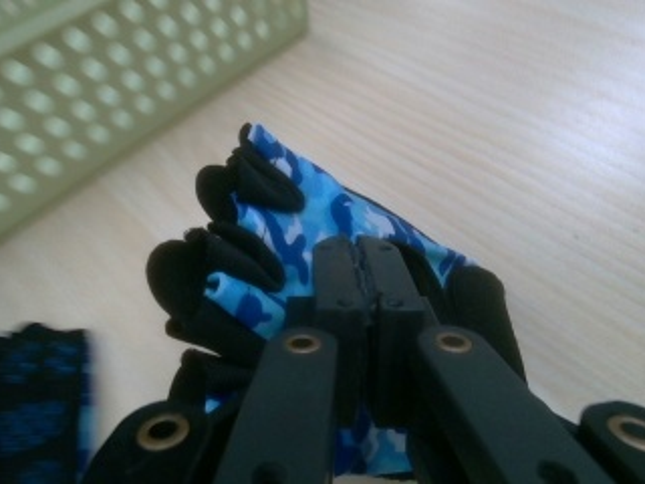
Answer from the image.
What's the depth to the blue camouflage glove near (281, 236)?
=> roughly 12.3 cm
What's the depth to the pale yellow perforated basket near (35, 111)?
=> roughly 19.9 cm
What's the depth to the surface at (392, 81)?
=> roughly 27.3 cm
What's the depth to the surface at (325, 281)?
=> roughly 8.5 cm
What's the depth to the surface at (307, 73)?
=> roughly 28.4 cm
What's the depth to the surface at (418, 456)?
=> roughly 7.2 cm
